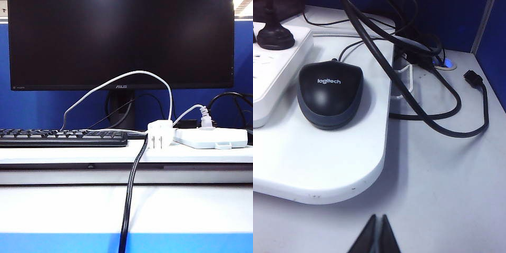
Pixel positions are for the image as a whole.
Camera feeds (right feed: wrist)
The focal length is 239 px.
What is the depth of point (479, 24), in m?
0.56
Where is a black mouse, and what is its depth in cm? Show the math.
Location: (329, 94)
Edge pixels: (297, 94), (362, 94)
Apparent size = 362 - 297 = 65 px
Real size ~ 5.7 cm
Depth = focal length * real size / apparent size = 239 * 5.7 / 65 = 21.0 cm
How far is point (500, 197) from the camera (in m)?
0.26
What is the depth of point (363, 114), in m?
0.24
